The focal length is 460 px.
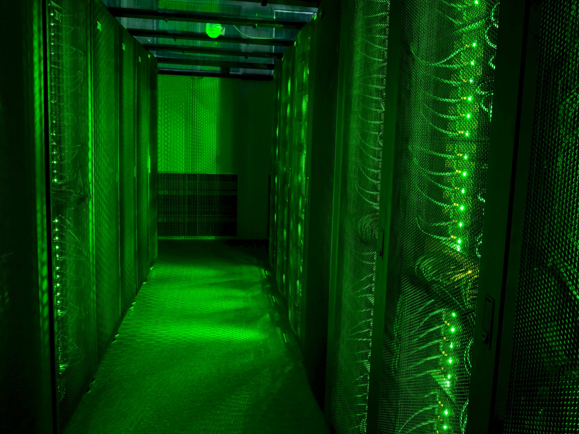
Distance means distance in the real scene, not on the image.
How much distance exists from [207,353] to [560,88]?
3.02m

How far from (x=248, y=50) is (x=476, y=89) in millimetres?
4487

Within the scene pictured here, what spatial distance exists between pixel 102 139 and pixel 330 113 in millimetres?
1415

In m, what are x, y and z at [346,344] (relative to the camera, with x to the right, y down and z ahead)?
(0.25, 0.56, 2.07)

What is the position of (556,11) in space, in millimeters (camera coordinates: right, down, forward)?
(409, -315, 679)

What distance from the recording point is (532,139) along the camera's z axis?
0.73 metres

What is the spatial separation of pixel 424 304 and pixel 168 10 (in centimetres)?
313

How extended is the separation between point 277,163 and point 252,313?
1.66 m

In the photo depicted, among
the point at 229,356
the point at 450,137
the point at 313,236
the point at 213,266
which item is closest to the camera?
the point at 450,137

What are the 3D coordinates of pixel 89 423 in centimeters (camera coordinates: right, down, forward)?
(-104, 108, 251)

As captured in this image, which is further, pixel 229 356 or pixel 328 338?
pixel 229 356

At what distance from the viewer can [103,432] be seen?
2436mm

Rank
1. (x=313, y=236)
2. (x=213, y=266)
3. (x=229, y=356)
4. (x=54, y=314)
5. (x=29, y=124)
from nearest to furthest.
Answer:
(x=29, y=124)
(x=54, y=314)
(x=313, y=236)
(x=229, y=356)
(x=213, y=266)

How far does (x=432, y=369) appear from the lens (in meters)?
1.20

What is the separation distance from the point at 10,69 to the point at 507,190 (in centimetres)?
166

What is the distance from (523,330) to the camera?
2.53ft

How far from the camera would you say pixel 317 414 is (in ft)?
8.71

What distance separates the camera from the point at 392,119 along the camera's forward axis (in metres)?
1.42

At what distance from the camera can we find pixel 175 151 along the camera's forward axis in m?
6.42

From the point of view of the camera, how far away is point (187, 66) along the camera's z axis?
6.18 meters

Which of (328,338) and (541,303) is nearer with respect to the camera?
(541,303)

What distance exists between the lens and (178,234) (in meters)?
6.76

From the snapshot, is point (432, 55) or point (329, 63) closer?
point (432, 55)
